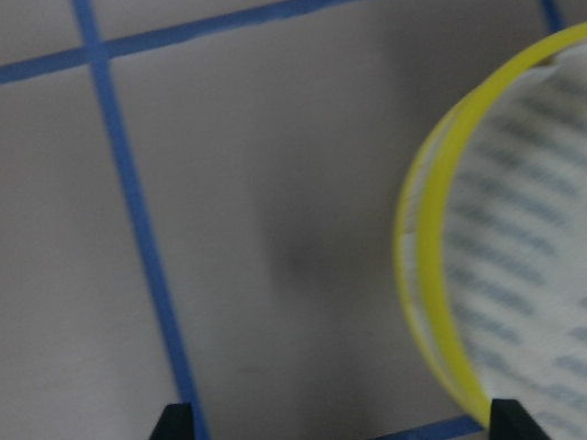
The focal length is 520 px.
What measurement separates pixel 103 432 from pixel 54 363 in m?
0.044

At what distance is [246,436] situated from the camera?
27.2 cm

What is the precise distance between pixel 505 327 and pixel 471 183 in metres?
0.074

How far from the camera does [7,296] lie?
0.908ft

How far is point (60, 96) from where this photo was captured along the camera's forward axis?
0.281 meters

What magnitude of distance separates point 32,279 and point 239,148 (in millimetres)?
130

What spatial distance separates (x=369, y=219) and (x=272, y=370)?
95 millimetres

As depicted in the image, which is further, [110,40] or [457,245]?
[110,40]

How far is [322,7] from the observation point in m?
0.284

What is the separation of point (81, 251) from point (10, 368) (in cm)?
7.2

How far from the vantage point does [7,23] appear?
11.16 inches

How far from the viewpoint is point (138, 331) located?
27.6cm

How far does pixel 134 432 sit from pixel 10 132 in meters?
0.172

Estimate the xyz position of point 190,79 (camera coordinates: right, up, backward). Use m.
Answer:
(-0.055, 0.075, -0.282)

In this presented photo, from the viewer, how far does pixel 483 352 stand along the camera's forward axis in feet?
0.839

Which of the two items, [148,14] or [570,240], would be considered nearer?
[570,240]

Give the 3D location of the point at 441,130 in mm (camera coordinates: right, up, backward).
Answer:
(67, 41, -239)

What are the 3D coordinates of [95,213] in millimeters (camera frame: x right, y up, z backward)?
(-105, 3, -279)

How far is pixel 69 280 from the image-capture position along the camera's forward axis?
277mm

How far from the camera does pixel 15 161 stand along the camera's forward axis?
0.918 ft
